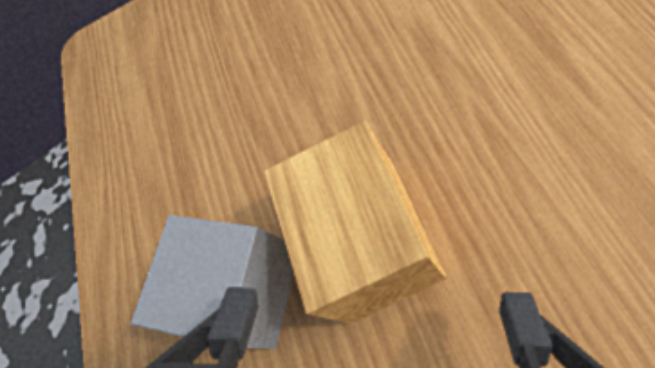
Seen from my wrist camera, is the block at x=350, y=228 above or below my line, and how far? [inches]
up by 0.4 in
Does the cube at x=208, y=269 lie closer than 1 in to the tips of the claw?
no
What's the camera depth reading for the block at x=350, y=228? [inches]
5.0 in
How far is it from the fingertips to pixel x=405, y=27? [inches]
4.7 in
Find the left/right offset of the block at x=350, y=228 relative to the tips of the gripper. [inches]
left by 0.3 in
